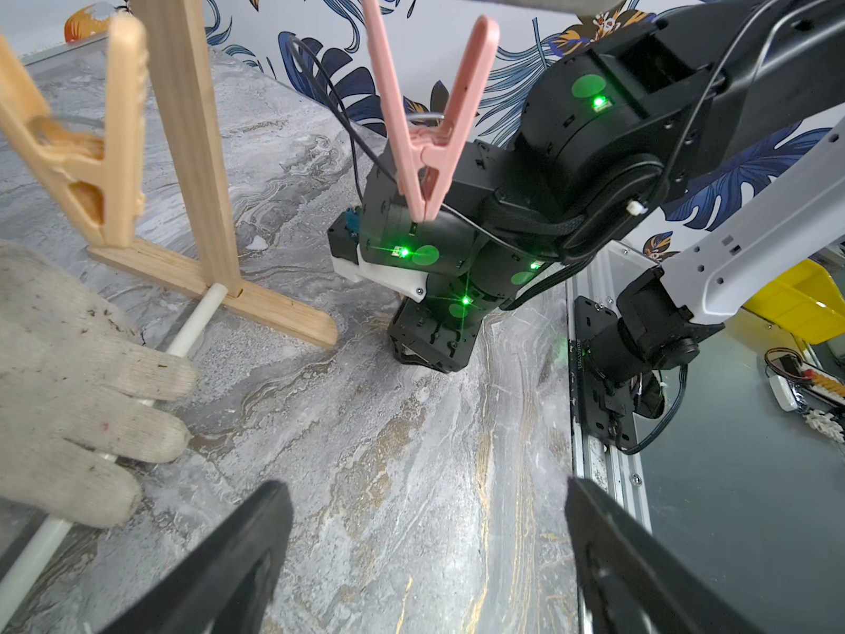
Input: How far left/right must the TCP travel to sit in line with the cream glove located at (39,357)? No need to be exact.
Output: Left: 0.20 meters.
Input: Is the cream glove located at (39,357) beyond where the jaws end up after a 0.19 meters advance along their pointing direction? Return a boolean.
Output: False
